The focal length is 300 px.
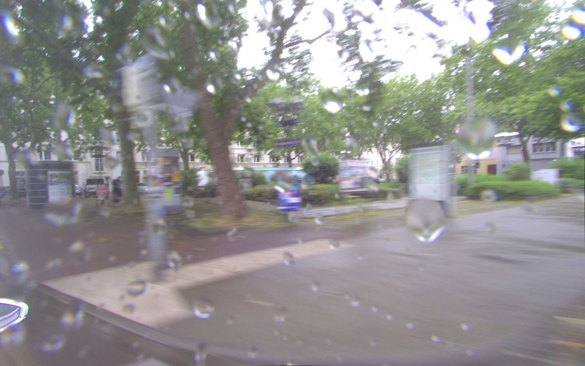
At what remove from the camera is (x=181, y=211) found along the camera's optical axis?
13258 millimetres

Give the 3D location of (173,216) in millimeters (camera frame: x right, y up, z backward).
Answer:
(-5058, -1114, -12659)

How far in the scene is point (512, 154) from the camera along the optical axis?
56556mm

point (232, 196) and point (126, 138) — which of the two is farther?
point (126, 138)

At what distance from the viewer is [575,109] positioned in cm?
3209

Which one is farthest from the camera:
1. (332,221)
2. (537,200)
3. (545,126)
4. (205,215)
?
(545,126)

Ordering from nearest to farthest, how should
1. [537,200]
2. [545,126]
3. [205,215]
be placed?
[205,215] < [537,200] < [545,126]

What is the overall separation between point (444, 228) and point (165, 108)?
7.22 metres

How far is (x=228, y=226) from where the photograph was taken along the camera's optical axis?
31.3ft

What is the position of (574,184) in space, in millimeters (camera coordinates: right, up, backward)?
(18424, 259, -19558)

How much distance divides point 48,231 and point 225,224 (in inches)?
215

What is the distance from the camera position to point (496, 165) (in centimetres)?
5881

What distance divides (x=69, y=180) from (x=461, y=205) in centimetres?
2135

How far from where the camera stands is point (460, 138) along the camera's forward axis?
42.7m

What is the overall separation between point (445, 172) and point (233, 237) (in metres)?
6.81

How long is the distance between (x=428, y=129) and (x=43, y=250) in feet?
173

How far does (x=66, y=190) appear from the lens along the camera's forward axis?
17.5 meters

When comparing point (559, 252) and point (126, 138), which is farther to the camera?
point (126, 138)

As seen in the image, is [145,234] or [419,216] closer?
[145,234]

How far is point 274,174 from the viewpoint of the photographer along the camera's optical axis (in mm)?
30505

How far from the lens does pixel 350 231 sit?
308 inches

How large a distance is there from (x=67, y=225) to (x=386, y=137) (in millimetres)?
56433

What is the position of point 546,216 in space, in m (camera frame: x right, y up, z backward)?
(8.50, -0.89, -10.03)
